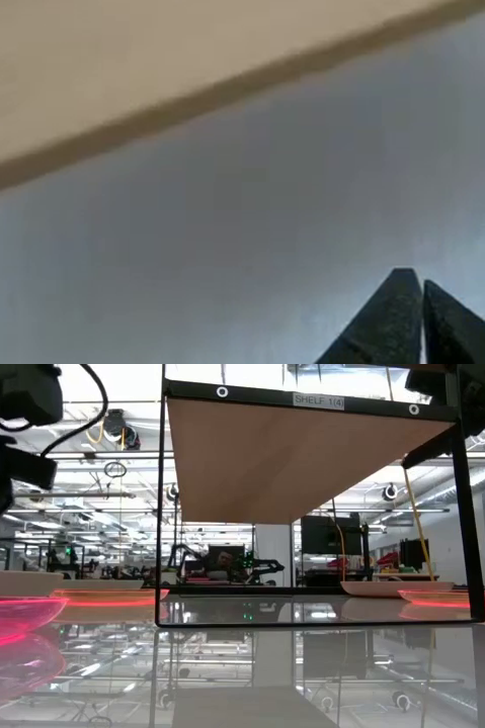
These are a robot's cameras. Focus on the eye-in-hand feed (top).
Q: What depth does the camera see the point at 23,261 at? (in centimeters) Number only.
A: 31
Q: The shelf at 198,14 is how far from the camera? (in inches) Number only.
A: 7
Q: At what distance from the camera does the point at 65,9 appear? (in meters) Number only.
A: 0.19
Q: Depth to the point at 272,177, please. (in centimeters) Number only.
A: 31
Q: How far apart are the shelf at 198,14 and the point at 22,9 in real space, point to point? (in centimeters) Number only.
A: 5
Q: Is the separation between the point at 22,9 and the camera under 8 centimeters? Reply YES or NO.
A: NO.
